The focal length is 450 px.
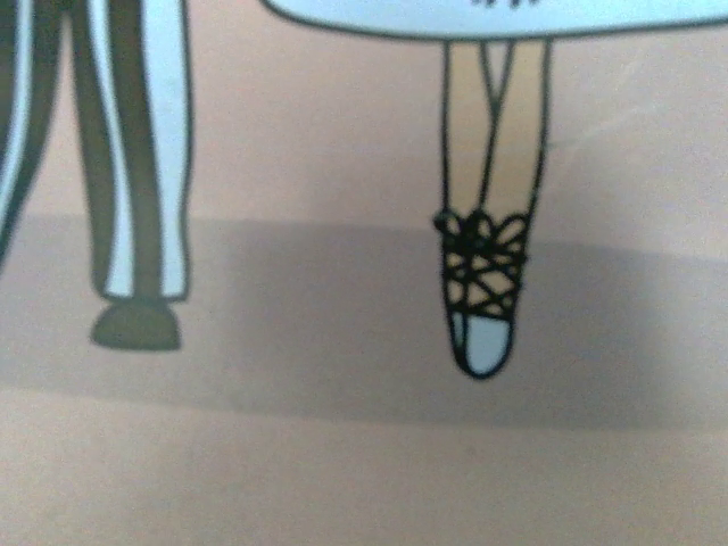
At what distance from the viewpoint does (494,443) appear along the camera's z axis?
0.418 feet
